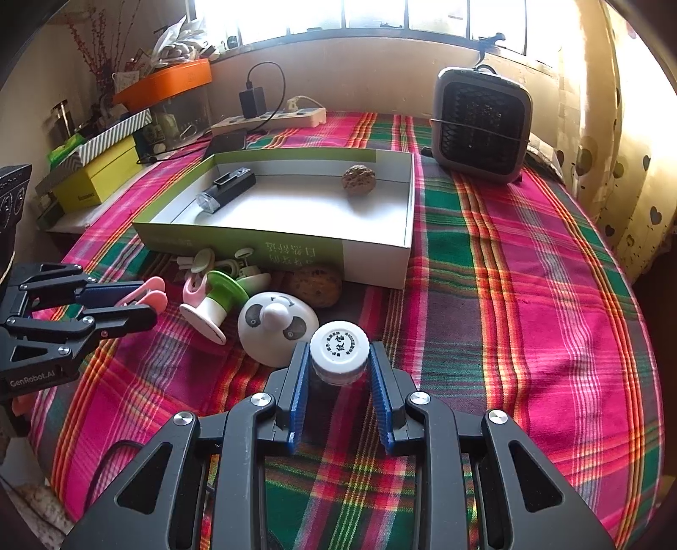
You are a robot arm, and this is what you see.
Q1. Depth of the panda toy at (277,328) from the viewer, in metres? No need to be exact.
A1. 0.13 m

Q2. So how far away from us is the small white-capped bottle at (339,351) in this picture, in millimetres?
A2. 112 mm

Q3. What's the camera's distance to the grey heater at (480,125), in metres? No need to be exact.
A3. 0.21 m

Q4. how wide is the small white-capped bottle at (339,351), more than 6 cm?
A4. No

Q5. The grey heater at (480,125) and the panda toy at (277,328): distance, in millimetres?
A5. 282 mm

